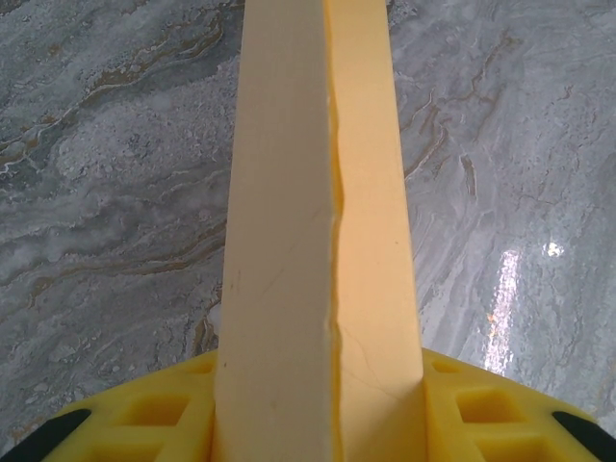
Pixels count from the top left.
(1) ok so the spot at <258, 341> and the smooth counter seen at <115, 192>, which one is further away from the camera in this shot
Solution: I think the smooth counter seen at <115, 192>.
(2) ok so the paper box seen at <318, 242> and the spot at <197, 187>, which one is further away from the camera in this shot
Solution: I think the spot at <197, 187>.
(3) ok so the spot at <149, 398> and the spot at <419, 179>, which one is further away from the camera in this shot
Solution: I think the spot at <419, 179>.
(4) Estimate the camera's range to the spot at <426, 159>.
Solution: It's roughly 8.3 inches from the lens.
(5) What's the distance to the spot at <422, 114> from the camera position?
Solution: 8.6 inches or so.
